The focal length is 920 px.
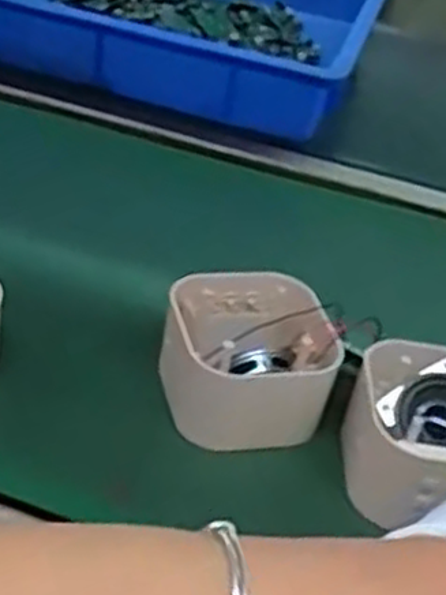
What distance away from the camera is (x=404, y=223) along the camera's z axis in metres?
0.751

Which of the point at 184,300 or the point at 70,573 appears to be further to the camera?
the point at 184,300

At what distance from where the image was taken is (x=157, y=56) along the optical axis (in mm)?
788

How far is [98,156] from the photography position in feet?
2.627

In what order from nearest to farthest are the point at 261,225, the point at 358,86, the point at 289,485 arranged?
the point at 289,485
the point at 261,225
the point at 358,86

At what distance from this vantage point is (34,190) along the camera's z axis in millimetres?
812

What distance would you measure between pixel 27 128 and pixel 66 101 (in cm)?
4.2

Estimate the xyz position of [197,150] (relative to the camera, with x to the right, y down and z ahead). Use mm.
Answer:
(-23, -128, 793)

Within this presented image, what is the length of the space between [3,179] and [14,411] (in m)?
0.333

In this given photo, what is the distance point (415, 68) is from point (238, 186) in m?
0.319

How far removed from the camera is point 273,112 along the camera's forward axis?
80.0 centimetres

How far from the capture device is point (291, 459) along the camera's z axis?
0.523 meters

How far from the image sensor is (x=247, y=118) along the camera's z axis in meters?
0.808

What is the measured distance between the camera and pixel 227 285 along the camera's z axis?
0.553 metres

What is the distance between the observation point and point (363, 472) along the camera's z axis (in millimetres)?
497

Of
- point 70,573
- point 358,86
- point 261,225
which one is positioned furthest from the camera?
point 358,86

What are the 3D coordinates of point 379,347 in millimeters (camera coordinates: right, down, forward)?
(86, 27, 521)

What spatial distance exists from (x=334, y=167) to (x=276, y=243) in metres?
0.083

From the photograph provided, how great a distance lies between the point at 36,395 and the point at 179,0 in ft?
1.950

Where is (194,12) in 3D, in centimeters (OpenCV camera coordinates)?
(-3.0, -29.8, 94.6)

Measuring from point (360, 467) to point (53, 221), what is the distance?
42.2cm

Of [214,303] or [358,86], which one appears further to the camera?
[358,86]

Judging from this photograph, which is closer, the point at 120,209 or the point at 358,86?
the point at 120,209
